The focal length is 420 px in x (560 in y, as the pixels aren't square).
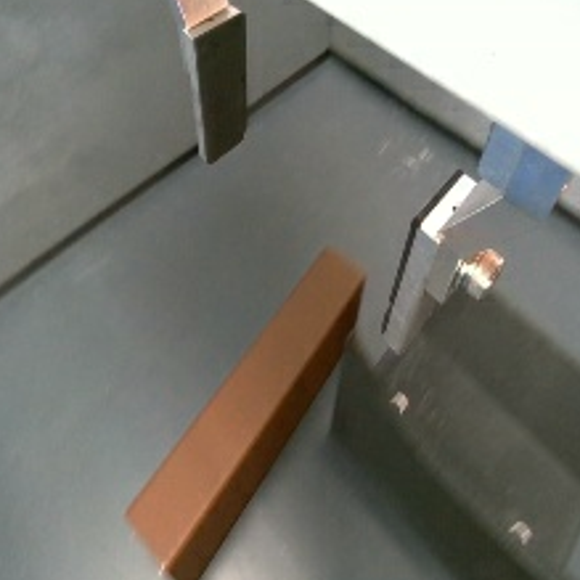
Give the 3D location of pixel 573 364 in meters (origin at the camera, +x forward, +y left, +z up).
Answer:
(0.223, -0.151, -0.030)

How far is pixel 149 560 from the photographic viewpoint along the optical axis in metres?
0.207

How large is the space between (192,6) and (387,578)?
210 mm

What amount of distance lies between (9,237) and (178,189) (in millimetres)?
123

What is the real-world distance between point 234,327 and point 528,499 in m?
0.183

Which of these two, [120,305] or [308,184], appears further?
[308,184]

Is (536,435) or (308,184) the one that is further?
(308,184)

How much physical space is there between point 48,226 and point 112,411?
122 millimetres

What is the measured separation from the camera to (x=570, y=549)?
207mm

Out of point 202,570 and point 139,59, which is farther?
point 139,59

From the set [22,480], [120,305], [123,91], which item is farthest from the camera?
[123,91]

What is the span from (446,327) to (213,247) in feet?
0.544

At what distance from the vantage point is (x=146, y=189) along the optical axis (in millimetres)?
334

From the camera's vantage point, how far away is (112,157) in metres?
0.314

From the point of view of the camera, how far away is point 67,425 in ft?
0.788

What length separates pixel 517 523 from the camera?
0.696ft

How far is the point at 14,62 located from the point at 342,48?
28.1cm

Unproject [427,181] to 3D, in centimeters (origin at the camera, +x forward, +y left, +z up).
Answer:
(34.3, -11.2, 6.6)

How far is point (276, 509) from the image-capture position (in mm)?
220

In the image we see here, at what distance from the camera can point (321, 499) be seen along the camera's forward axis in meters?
0.223

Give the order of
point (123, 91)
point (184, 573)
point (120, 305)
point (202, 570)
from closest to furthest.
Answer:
point (184, 573)
point (202, 570)
point (120, 305)
point (123, 91)

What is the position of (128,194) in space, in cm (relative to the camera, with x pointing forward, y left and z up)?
(32.3, 12.7, 5.6)

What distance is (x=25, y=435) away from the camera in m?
0.236
